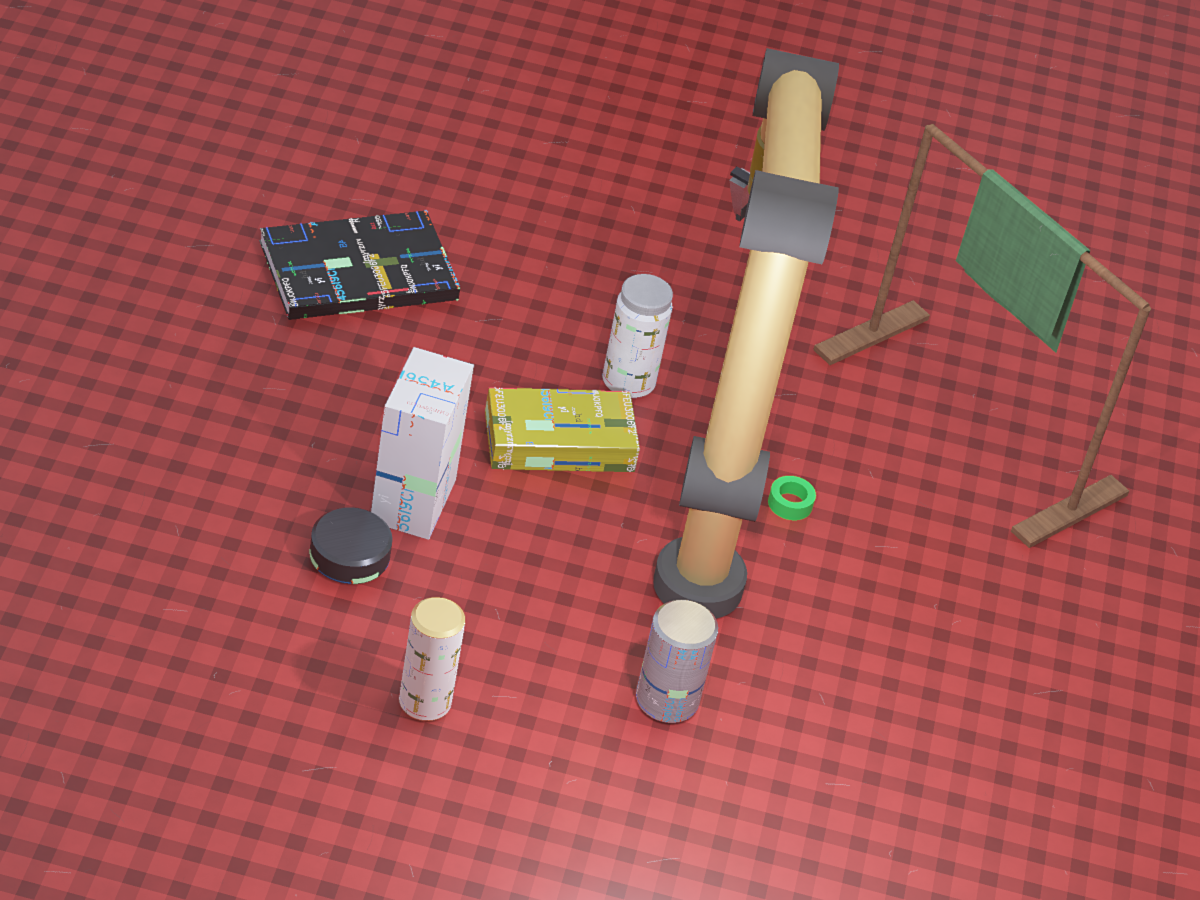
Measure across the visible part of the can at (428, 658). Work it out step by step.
Actual span ≈ 5.1 cm
Edges: (405, 654), (457, 663)
Span in pixels = √((457 - 405)² + (663 - 654)²) = 53 px
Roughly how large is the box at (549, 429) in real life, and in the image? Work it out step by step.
Actual span ≈ 16.7 cm
Edges: (487, 428), (636, 431)
Span in pixels = √((636 - 487)² + (431 - 428)²) = 149 px
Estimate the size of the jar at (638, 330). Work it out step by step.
Actual span ≈ 13.8 cm
Edges: (626, 390), (650, 275)
Span in pixels = √((650 - 626)² + (390 - 275)²) = 117 px
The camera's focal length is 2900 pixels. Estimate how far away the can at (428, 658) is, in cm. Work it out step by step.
Depth = focal length · actual span / span in pixels = 2900 · 5.1 / 53 = 279.1 cm
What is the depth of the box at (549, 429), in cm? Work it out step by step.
Depth = focal length · actual span / span in pixels = 2900 · 16.7 / 149 = 325.0 cm
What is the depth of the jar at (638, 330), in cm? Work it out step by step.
Depth = focal length · actual span / span in pixels = 2900 · 13.8 / 117 = 342.1 cm
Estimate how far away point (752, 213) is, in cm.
271.4
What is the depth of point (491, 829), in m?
2.833
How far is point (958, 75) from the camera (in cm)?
382.9
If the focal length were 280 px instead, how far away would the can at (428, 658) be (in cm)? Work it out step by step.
Depth = focal length · actual span / span in pixels = 280 · 5.1 / 53 = 26.9 cm
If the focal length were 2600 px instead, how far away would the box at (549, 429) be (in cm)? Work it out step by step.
Depth = focal length · actual span / span in pixels = 2600 · 16.7 / 149 = 291.4 cm
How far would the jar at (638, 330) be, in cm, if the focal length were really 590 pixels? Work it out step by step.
Depth = focal length · actual span / span in pixels = 590 · 13.8 / 117 = 69.6 cm
